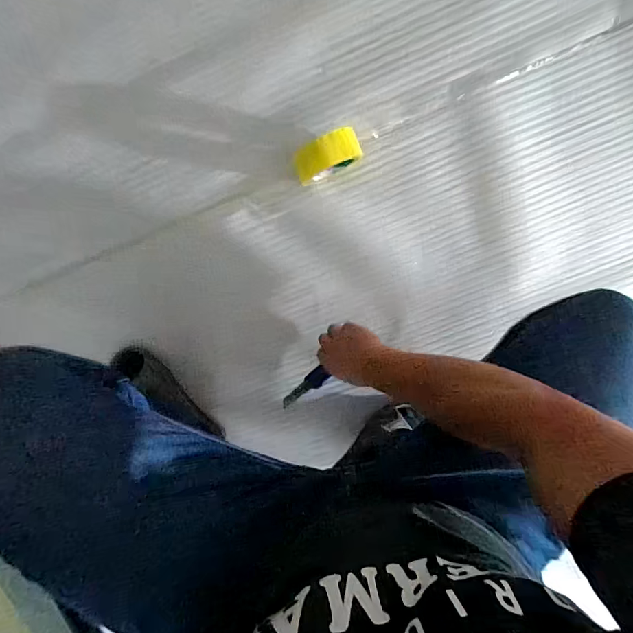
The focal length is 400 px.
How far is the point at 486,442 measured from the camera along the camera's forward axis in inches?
15.68

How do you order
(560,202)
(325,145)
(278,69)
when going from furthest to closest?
(560,202) > (278,69) > (325,145)

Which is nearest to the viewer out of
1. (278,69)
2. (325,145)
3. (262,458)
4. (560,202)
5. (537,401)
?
(537,401)

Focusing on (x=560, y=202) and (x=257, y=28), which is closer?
(x=257, y=28)

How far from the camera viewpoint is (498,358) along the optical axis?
559 mm

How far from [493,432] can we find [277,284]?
438 millimetres

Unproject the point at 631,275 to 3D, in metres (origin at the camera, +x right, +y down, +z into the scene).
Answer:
(0.594, -0.077, 0.745)

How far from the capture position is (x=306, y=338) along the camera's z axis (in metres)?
0.73

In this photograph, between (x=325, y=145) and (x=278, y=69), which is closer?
(x=325, y=145)

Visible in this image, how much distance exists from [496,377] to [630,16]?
2.140ft

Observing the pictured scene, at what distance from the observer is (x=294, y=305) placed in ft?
2.37

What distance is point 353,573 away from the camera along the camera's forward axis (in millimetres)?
244

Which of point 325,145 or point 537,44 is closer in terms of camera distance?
point 325,145

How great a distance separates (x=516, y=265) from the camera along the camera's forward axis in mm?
717

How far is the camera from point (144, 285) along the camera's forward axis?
715 mm

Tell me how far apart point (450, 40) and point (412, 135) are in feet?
0.50

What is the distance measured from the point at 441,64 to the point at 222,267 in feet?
1.63

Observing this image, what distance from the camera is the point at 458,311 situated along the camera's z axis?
731 millimetres

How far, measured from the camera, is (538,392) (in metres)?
0.37

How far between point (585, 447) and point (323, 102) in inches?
24.05

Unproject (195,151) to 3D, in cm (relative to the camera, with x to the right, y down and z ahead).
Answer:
(-20.7, -28.2, 67.5)

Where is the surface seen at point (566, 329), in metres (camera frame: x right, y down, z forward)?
(0.318, 0.017, 0.503)

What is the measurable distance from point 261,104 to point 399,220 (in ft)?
0.99
